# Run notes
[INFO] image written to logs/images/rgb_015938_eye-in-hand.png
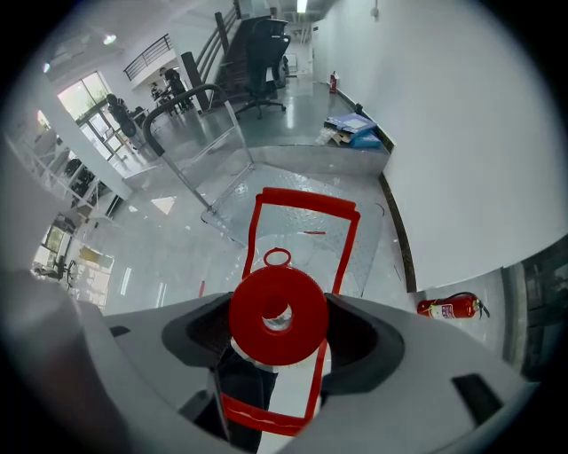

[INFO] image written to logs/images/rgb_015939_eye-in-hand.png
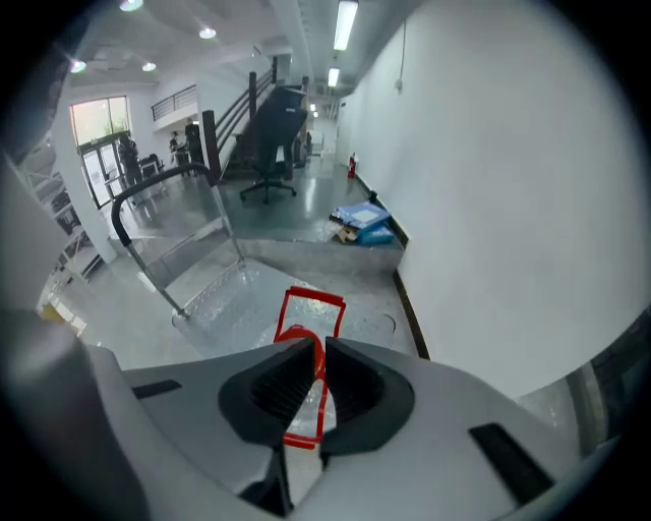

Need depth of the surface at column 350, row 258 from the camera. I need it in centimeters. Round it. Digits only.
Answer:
114
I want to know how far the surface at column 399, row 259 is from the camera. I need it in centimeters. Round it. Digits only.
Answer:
114
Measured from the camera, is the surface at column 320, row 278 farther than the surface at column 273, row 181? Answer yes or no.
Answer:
no
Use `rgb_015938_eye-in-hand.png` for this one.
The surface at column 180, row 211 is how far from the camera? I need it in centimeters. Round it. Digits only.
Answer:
114
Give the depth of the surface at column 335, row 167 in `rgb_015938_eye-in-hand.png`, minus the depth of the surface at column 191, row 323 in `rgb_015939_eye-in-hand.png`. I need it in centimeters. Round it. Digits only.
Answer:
46
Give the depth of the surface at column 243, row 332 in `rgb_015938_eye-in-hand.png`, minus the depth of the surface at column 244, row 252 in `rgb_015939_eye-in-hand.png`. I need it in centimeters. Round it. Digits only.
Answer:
-105
